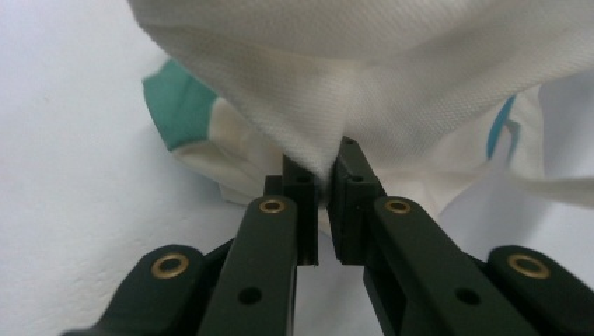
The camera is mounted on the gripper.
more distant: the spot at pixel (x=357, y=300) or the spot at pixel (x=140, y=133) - the spot at pixel (x=140, y=133)
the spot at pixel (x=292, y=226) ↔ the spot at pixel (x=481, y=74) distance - 7.9 cm
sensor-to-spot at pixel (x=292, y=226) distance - 7.0 cm
